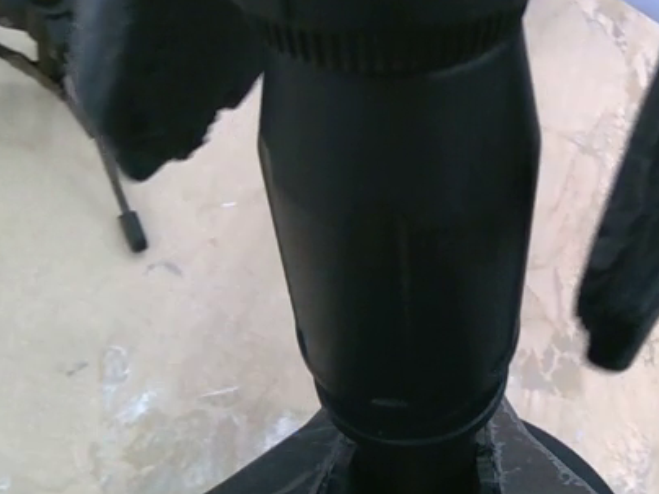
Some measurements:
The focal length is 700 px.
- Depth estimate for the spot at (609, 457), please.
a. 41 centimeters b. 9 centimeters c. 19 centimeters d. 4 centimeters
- a
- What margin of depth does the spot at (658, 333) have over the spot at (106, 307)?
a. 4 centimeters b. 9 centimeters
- b
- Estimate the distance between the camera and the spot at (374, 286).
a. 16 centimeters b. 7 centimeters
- b
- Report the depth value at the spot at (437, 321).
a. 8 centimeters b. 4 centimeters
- a
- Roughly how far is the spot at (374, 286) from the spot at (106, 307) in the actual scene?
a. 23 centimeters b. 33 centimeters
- b
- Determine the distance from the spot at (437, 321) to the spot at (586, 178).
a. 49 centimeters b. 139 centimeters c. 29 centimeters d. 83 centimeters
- a
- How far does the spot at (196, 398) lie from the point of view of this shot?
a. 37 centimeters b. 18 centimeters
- a
